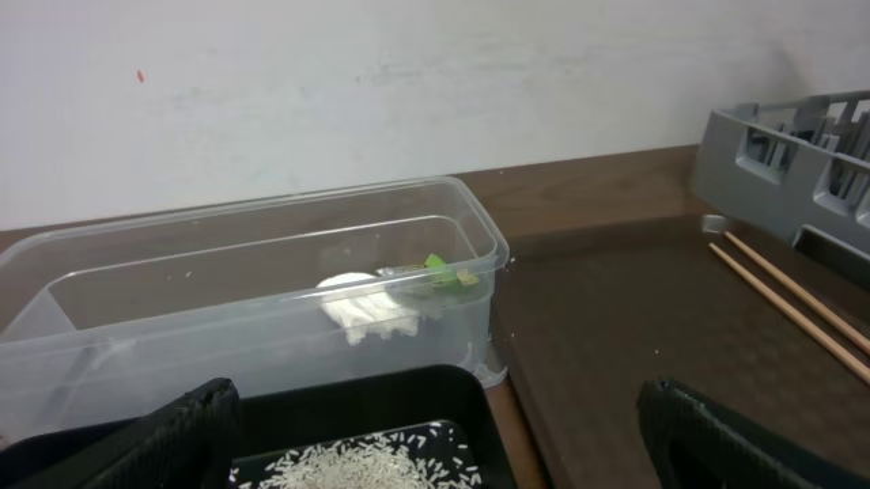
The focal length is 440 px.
Under 4 in from my fingertips to the white tissue located at (370, 313)? Write 1 for yes and 0 for no. 0
